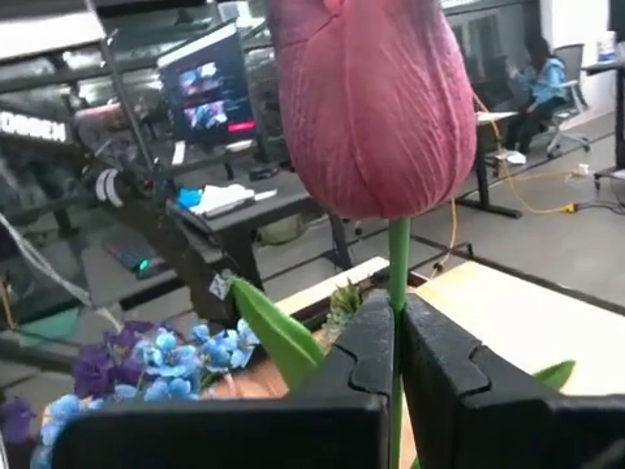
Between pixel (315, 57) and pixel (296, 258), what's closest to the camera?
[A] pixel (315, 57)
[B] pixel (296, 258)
[A]
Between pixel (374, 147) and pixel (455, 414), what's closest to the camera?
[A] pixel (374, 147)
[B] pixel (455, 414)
[B]
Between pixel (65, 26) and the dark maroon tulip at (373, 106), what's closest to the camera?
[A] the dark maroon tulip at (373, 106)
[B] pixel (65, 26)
[A]
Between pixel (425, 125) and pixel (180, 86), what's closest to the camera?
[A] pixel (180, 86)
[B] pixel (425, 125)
[B]
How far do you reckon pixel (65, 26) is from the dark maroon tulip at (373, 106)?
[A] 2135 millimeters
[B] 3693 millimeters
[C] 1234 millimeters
[B]
